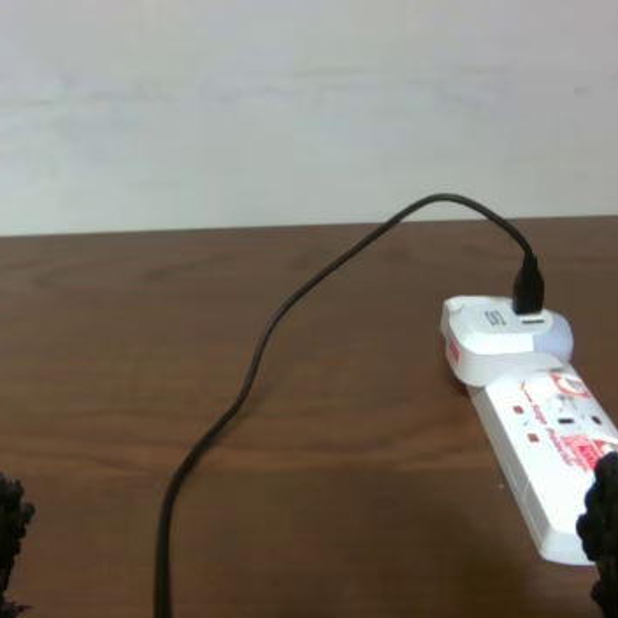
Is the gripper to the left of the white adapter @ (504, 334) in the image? yep
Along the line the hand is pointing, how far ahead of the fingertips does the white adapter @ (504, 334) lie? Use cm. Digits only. 22.2
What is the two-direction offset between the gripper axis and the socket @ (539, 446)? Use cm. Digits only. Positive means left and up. -12.9, -11.4
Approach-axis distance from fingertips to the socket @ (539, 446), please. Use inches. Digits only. 6.6
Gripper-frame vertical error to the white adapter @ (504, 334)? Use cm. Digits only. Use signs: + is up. -7.6
